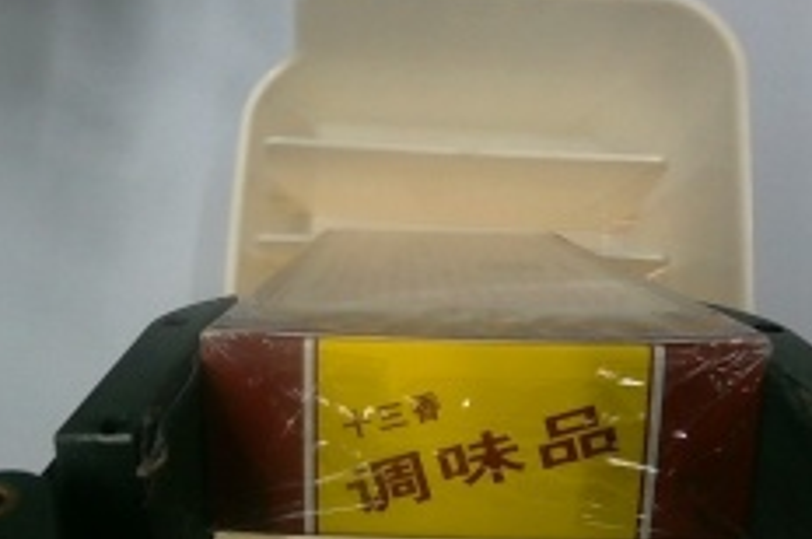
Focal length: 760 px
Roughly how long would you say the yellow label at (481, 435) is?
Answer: approx. 3.5 centimeters
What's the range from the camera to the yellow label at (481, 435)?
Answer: approx. 8.0 centimeters
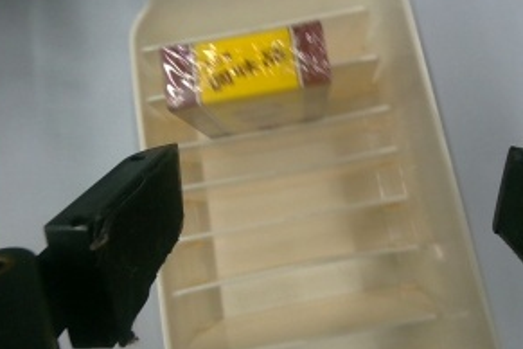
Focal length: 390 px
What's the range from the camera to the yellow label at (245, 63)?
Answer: approx. 13.7 centimeters
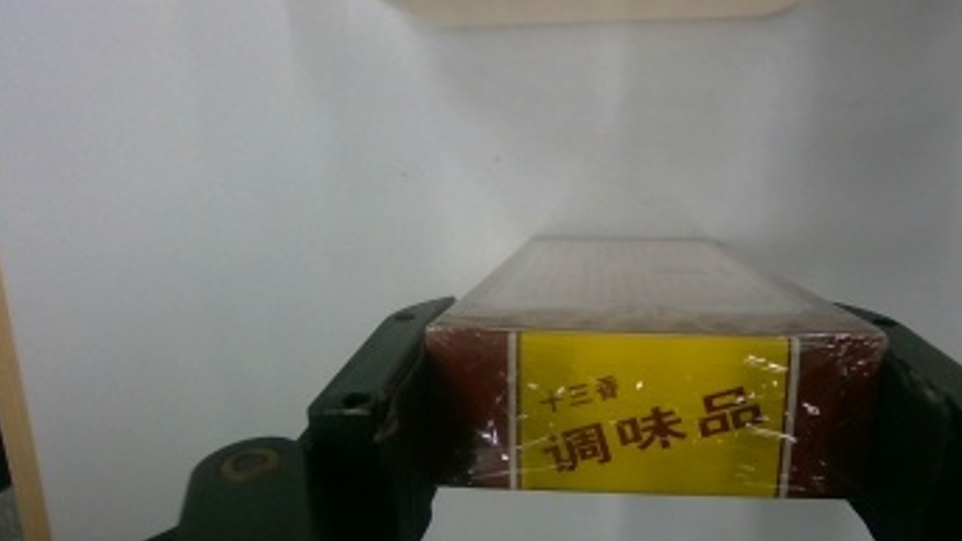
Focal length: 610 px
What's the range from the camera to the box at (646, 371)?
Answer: approx. 7.6 centimeters
